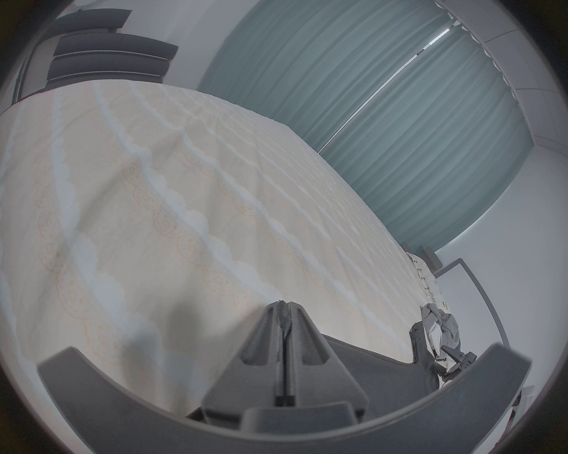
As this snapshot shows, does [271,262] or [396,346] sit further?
[396,346]

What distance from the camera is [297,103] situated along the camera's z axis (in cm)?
119.7

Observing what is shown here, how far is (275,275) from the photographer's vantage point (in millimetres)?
135

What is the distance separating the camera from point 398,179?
1.194 m

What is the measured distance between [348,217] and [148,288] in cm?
45.4

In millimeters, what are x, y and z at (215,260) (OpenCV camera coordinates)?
(-51, 25, 107)

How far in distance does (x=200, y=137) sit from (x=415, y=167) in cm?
166.5

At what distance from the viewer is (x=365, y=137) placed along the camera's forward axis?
1.144 meters

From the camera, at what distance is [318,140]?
4.229 ft

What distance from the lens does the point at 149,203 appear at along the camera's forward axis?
9.4 cm

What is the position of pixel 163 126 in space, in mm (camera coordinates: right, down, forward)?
(-168, -141, 155)

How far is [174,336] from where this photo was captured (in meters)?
0.061

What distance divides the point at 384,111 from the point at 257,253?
1.605 metres

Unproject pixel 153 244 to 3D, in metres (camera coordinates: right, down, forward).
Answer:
(-0.086, 0.012, 0.082)

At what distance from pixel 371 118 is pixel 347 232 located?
134.7 centimetres

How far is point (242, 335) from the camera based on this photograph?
0.281 ft

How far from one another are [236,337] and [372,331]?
0.634 ft

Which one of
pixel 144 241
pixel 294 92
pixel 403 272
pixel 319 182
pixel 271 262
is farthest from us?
pixel 294 92

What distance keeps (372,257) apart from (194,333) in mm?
403

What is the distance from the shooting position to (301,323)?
7.0cm

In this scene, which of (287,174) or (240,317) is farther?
(287,174)

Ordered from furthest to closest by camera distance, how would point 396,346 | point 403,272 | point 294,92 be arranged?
point 294,92
point 403,272
point 396,346

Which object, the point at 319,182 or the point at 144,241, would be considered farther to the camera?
the point at 319,182
